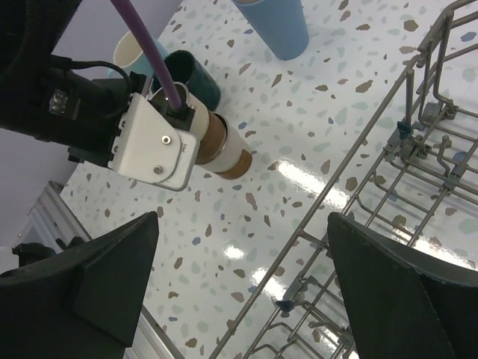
Input: In image pixels, stepping by dx = x of the cup at column 202, row 82 minus x of the light blue tumbler at column 278, row 20 moves you which way, right or left?
Output: Left
Input: In a mirrored copy of this image, which would be further right, the cup at column 202, row 82 or the light blue tumbler at column 278, row 20?
Output: The cup
